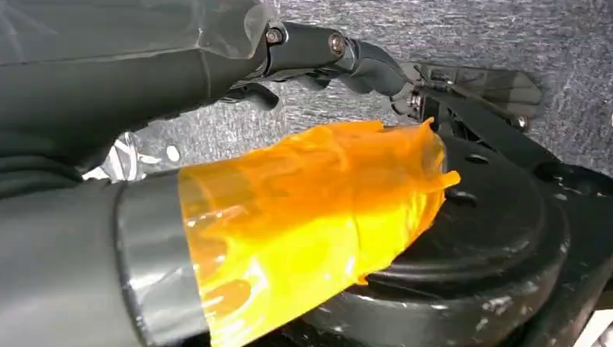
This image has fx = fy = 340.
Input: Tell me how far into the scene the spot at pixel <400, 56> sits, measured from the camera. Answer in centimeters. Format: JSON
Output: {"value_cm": 62.6}
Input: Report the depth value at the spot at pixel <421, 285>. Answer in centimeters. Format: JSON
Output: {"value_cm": 8.2}
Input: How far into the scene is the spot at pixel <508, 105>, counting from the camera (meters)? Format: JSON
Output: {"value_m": 0.553}
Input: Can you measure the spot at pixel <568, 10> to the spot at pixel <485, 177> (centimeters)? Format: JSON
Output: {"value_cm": 56.3}
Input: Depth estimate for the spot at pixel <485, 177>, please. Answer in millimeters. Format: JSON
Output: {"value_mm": 113}
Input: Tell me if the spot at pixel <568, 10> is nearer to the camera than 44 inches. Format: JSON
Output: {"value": true}
